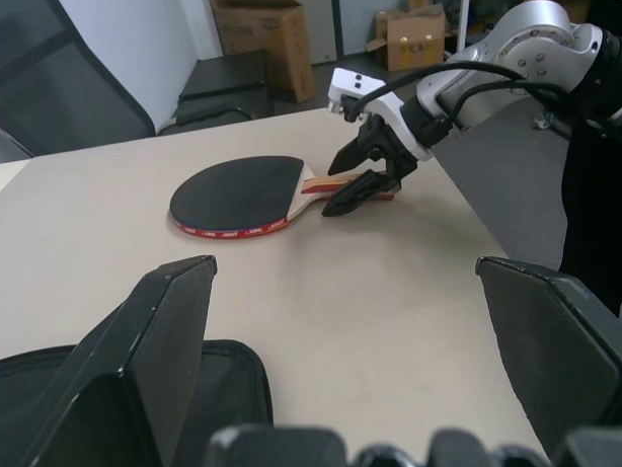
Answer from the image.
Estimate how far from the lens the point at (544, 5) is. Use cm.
about 27.5 centimetres
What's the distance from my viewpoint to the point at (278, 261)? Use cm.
about 37.7 centimetres
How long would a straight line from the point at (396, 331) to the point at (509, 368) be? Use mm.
about 209 millimetres
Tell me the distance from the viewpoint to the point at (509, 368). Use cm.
about 8.7 centimetres
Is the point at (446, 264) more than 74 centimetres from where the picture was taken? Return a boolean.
false
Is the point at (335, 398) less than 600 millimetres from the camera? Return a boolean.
true
